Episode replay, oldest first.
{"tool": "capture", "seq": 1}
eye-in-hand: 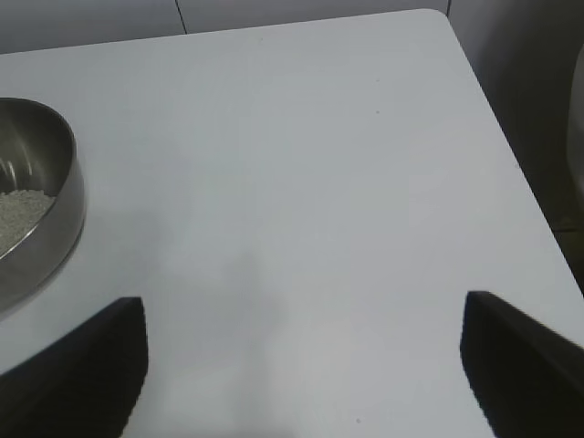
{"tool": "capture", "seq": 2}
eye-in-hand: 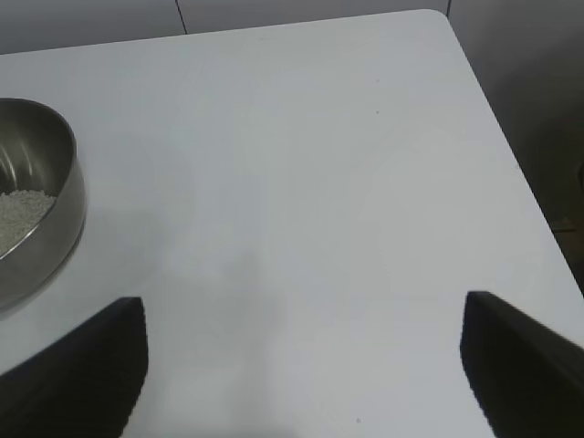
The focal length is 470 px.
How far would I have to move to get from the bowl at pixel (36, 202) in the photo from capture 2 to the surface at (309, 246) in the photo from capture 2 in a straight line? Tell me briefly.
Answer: Approximately 10.2 inches.
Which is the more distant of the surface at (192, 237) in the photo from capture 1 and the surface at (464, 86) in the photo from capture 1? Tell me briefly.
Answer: The surface at (464, 86) in the photo from capture 1, it's more distant.
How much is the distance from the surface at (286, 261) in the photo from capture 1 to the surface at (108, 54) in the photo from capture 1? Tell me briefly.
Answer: ~15.8 inches
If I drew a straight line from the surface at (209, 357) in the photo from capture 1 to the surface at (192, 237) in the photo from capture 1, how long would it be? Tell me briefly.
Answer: approx 4.4 inches
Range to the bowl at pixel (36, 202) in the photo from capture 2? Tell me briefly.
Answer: Maybe 17.4 inches.
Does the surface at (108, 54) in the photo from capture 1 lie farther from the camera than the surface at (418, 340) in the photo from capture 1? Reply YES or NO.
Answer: YES.
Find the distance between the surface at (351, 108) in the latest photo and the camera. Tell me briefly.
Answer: The surface at (351, 108) in the latest photo sits about 20.2 inches away.
